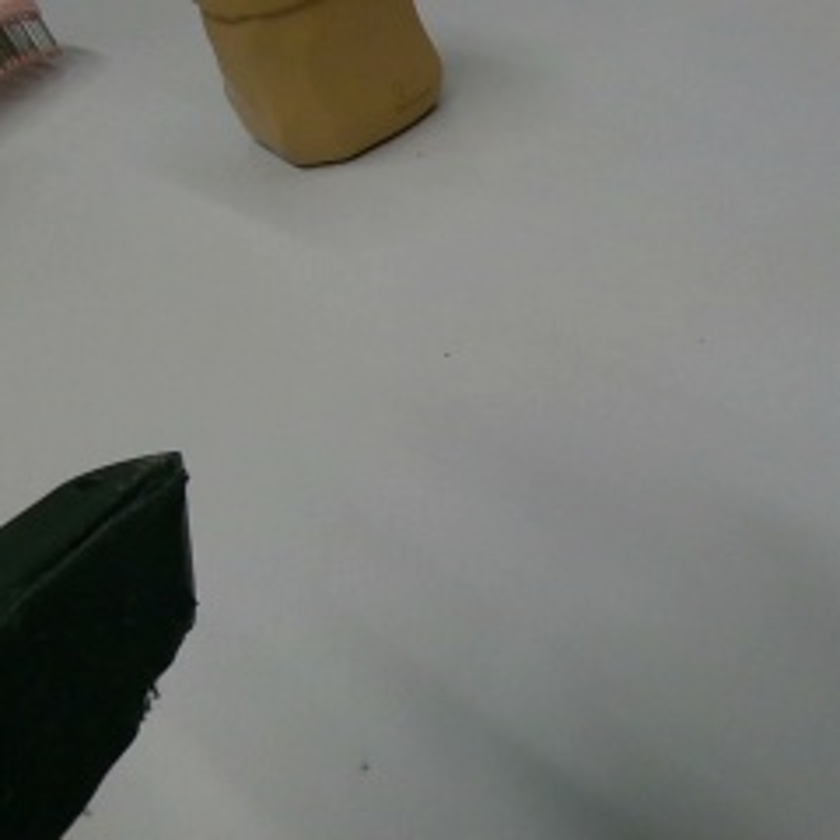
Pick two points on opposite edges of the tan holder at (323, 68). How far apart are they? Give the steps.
True size ≈ 8.1 cm
Opposite edges: (225, 84), (439, 84)
Apparent size = 439 - 225 = 214 px
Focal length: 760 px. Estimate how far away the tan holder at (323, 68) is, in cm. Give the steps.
Distance = focal length · true size / apparent size = 760 · 8.1 / 214 = 28.8 cm
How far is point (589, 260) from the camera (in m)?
0.233
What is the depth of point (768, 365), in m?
0.194
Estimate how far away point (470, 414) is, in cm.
19.9
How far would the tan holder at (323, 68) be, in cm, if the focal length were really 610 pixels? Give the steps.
Distance = focal length · true size / apparent size = 610 · 8.1 / 214 = 23.1 cm
